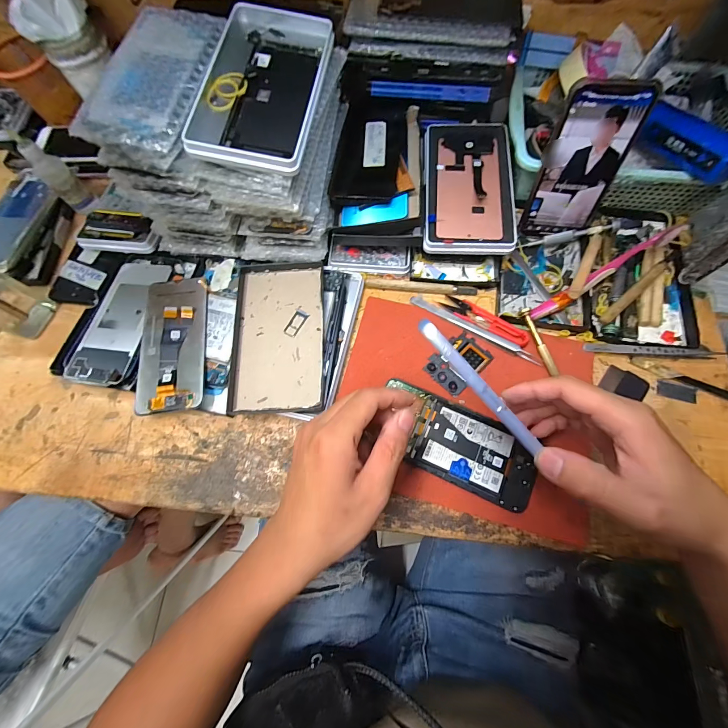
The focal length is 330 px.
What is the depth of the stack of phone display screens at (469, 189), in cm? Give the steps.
Edge pixels: (469, 123), (469, 255)
Actual size across the line of sight ≈ 15.8 cm
Size in the image = 255 − 123 = 132 px
Depth = focal length × actual size ÷ size in the image = 330 × 15.8 ÷ 132 = 39.5 cm
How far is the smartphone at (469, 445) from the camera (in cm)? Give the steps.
Edge pixels: (385, 385), (527, 453)
Actual size across the line of sight ≈ 15.3 cm
Size in the image = √((527 − 385)² + (453 − 385)²) = 157 px
Depth = focal length × actual size ÷ size in the image = 330 × 15.3 ÷ 157 = 32.2 cm
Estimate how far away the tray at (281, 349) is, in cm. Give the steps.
Edge pixels: (280, 265), (276, 412)
Actual size across the line of sight ≈ 16.1 cm
Size in the image = √((280 − 276)² + (412 − 265)²) = 147 px
Depth = focal length × actual size ÷ size in the image = 330 × 16.1 ÷ 147 = 36.1 cm
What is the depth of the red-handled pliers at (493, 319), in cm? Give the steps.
Edge pixels: (446, 297), (528, 341)
Actual size across the line of sight ≈ 10.4 cm
Size in the image = √((528 − 446)² + (341 − 297)²) = 93 px
Depth = focal length × actual size ÷ size in the image = 330 × 10.4 ÷ 93 = 36.9 cm
